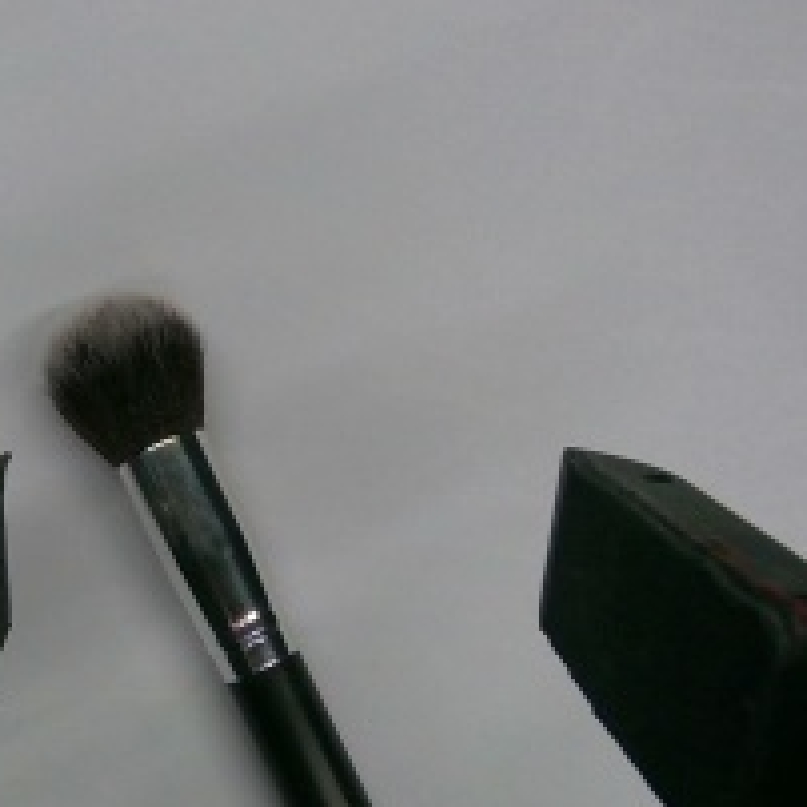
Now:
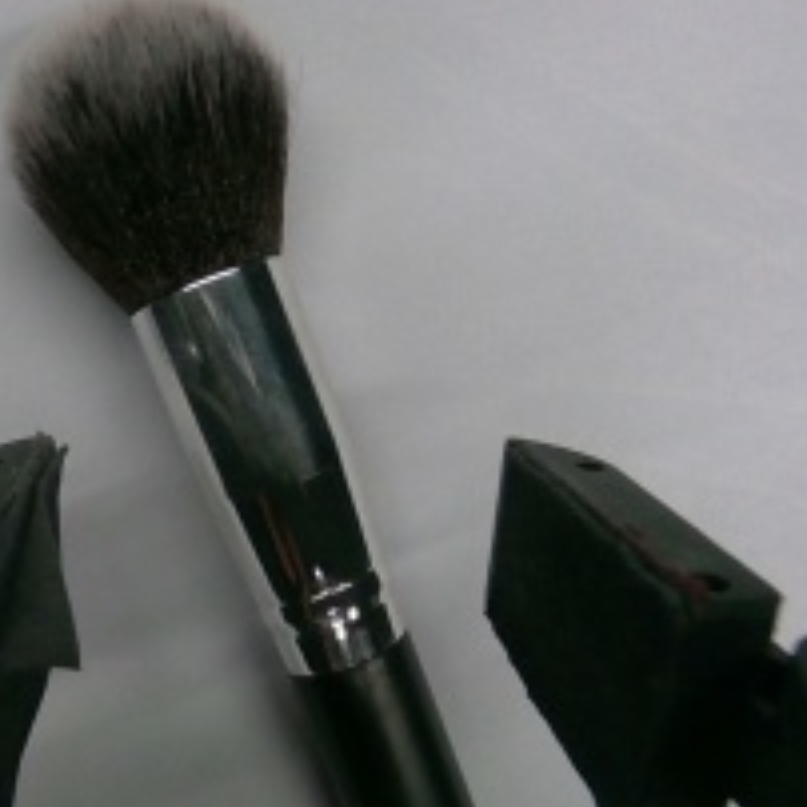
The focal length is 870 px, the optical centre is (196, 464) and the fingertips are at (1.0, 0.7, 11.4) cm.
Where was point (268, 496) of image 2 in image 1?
[205, 567]
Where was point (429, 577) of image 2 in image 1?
[316, 622]
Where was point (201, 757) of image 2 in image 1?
[154, 756]
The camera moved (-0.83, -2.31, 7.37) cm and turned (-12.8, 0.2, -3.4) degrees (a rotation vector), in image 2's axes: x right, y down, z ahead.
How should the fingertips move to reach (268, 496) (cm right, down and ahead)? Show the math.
Same point in image 1: (205, 567)
Lens distortion: small
Corrected for the turn = (205, 567) rotated by (12.8, -0.2, 3.4) degrees = (202, 372)
Shift in y = 372 − 496 = -124 px
Pixels from centre = 372 − 464 = -92 px
Depth = (focal length × move down − pixels from centre × move ahead) / shift = (870 × (-2.31) − (-92) × 7.37) / (-124) = (-2009.7 − (-678.04)) / (-124) = -1331.66 / (-124) = 10.7 cm
Right of the camera = (x − centre x) × depth / focal length = (268 − 196) × 10.7 / 870 = 0.9 cm
Down from the camera = (y − centre y) × depth / focal length = (496 − 464) × 10.7 / 870 = 0.4 cm
From the fingertips = (right, down, depth) − fingertips = (0.9, 0.4, 10.7) − (1.0, 0.7, 11.4) = (-0.1, -0.3, -0.7) cm
If I closed now, would that point be between the fingertips? yes
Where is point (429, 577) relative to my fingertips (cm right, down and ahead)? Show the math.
Same point in image 1: (316, 622)
Lens distortion: small
Corrected for the turn = (316, 622) rotated by (12.8, -0.2, 3.4) degrees = (307, 433)
Shift in y = 433 − 577 = -144 px
Pixels from centre = 433 − 464 = -31 px
Depth = (focal length × move down − pixels from centre × move ahead) / shift = (870 × (-2.31) − (-31) × 7.37) / (-144) = (-2009.7 − (-228.47)) / (-144) = -1781.23 / (-144) = 12.4 cm
Right of the camera = (x − centre x) × depth / focal length = (429 − 196) × 12.4 / 870 = 3.3 cm
Down from the camera = (y − centre y) × depth / focal length = (577 − 464) × 12.4 / 870 = 1.6 cm
From the fingertips = (right, down, depth) − fingertips = (3.3, 1.6, 12.4) − (1.0, 0.7, 11.4) = (2.3, 0.9, 1.0) cm
If I closed now, would that point be between the fingertips? maybe
